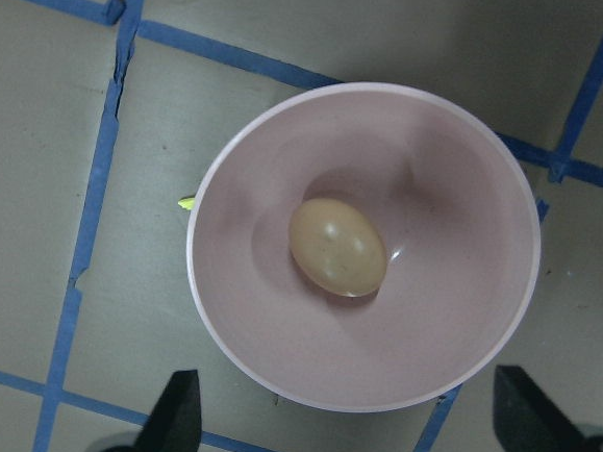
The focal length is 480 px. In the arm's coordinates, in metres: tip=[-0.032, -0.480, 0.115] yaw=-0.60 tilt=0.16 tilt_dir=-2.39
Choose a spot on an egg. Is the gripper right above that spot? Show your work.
Egg: at (336, 245)
Where the gripper would land: (336, 280)
Error right in the image ≈ 0.000 m
Error up in the image ≈ 0.017 m
Image right, in the arm's axes = (cos(yaw), sin(yaw)) = (cos(-0.60), sin(-0.60)) = (0.825, -0.565)
Image up, in the arm's axes = (-sin(yaw), cos(yaw)) = (0.565, 0.825)
Move = error right × image right + error up × image up = 0.000 × (0.825, -0.565) + 0.017 × (0.565, 0.825) = (0.010, 0.014) m
New position = tip + move = (-0.032, -0.480) + (0.010, 0.014) = (-0.022, -0.466) m
Distance to move = √(0.010² + 0.014²) = 0.017 m
Lined up (within 0.02 m)? 0.017 < 0.02, so yes
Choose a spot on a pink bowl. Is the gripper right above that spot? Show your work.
Pink bowl: at (392, 149)
Where the gripper would land: (336, 280)
Error right in the image ≈ 0.029 m
Error up in the image ≈ 0.062 m
Image right, in the arm's axes = (cos(yaw), sin(yaw)) = (cos(-0.60), sin(-0.60)) = (0.825, -0.565)
Image up, in the arm's axes = (-sin(yaw), cos(yaw)) = (0.565, 0.825)
Move = error right × image right + error up × image up = 0.029 × (0.825, -0.565) + 0.062 × (0.565, 0.825) = (0.059, 0.035) m
New position = tip + move = (-0.032, -0.480) + (0.059, 0.035) = (0.027, -0.445) m
Distance to move = √(0.059² + 0.035²) = 0.069 m
Lined up (within 0.02 m)? 0.069 ≥ 0.02, so no
